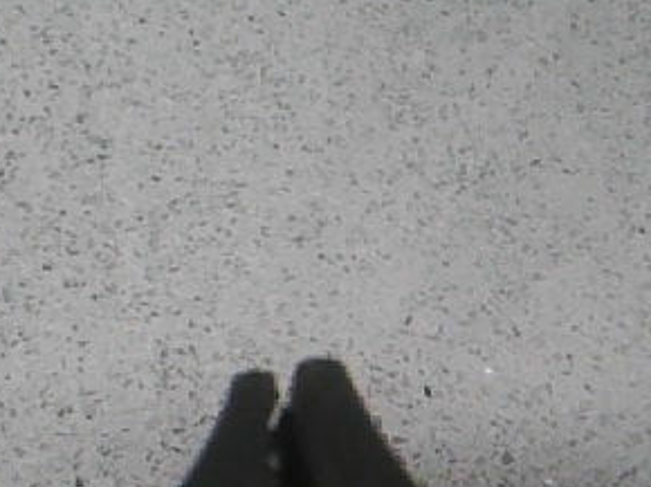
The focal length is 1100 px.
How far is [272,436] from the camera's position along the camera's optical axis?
0.099 meters

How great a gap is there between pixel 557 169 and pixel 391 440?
10.6 cm

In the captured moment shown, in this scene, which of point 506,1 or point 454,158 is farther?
point 506,1

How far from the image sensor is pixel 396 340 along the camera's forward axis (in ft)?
1.040

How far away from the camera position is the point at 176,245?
1.042ft

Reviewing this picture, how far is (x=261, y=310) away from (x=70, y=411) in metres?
0.059

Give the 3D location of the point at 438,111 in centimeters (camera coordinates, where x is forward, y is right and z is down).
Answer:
(35.4, 3.6, -4.3)

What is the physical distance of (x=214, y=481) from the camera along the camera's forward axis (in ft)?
0.300

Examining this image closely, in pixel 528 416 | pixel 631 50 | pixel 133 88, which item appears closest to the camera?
pixel 528 416

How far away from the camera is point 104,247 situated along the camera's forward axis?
1.028ft

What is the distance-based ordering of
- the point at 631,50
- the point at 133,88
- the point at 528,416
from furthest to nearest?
the point at 631,50 → the point at 133,88 → the point at 528,416

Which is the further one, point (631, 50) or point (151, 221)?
point (631, 50)

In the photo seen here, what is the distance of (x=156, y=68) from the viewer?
1.125 ft

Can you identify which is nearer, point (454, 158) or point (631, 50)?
point (454, 158)

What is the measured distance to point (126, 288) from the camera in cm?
30.9

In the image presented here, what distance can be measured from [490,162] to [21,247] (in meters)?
0.145

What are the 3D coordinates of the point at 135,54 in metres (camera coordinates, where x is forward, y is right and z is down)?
(0.344, -0.060, -0.059)

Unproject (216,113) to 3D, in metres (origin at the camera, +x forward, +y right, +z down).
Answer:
(0.340, -0.034, -0.040)

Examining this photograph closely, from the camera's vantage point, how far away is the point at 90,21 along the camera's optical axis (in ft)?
1.136

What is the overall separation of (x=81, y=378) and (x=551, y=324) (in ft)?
0.442

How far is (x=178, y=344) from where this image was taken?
30.5 centimetres

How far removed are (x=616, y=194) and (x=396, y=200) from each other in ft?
0.234
